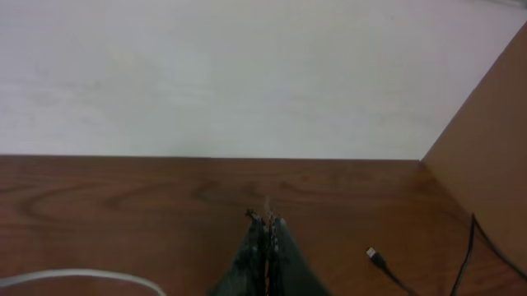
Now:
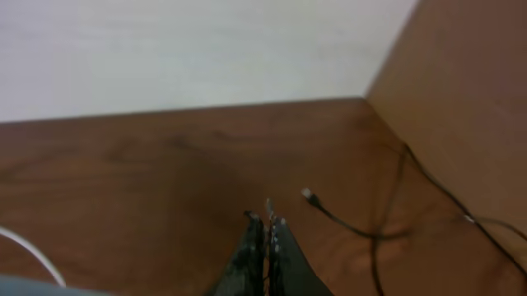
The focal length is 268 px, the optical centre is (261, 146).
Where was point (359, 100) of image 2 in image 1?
[417, 163]
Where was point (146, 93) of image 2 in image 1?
[227, 143]
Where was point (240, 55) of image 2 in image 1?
[313, 117]
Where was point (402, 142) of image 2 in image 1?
[466, 212]
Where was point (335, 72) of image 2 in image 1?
[396, 137]
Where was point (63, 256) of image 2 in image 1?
[156, 284]
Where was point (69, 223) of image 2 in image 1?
[161, 253]
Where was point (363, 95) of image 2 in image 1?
[421, 159]
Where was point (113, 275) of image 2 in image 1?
out of view
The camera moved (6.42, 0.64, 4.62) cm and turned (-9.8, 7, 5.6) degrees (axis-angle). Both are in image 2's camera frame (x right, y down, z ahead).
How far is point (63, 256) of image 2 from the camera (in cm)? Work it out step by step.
Same point in image 1: (156, 284)
Lens distortion: small
Without the rotation = (156, 284) rotated by (9.8, -7, -5.6) degrees = (138, 246)
Shift in x = 138 - 63 = 75 px
Pixels from centre = 138 - 261 = -123 px
Depth = (focal length * move right - pixels from centre * move ahead) / shift = (268 * 6.42 - (-123) * 4.62) / 75 = (1720.56 - (-568.26)) / 75 = 2288.82 / 75 = 30.5 cm
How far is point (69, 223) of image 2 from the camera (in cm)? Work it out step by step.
Same point in image 1: (161, 253)
Lens distortion: small
Without the rotation = (161, 253) rotated by (9.8, -7, -5.6) degrees = (138, 217)
Shift in x = 138 - 69 = 69 px
Pixels from centre = 138 - 261 = -123 px
Depth = (focal length * move right - pixels from centre * move ahead) / shift = (268 * 6.42 - (-123) * 4.62) / 69 = (1720.56 - (-568.26)) / 69 = 2288.82 / 69 = 33.2 cm
